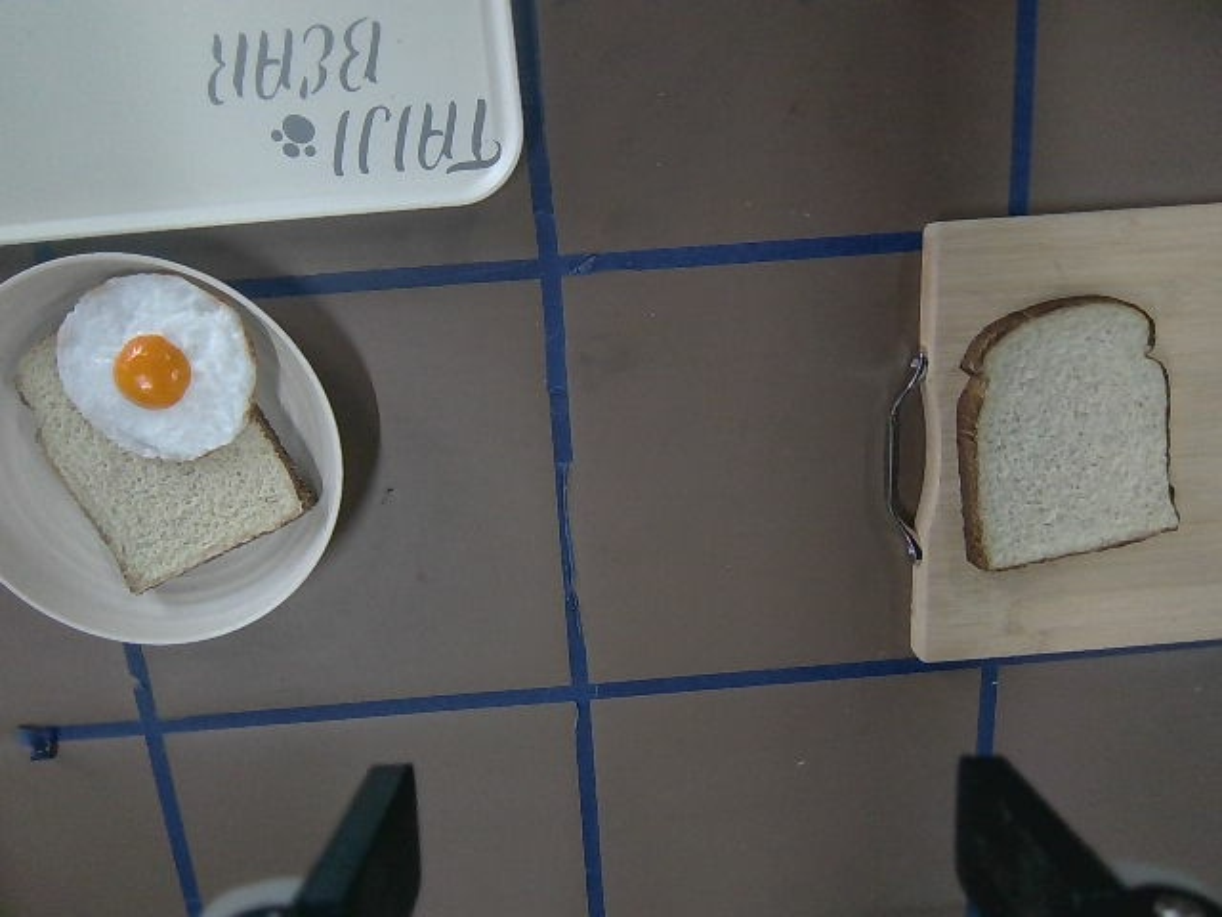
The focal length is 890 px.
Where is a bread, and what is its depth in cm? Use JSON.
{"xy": [1062, 419], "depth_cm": 45.0}
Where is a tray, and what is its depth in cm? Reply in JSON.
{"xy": [1152, 591], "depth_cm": 49.3}
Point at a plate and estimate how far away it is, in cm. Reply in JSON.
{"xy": [58, 564], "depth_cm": 46.5}
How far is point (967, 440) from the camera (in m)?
0.453
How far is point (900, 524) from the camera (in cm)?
48.3
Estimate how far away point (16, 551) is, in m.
0.456
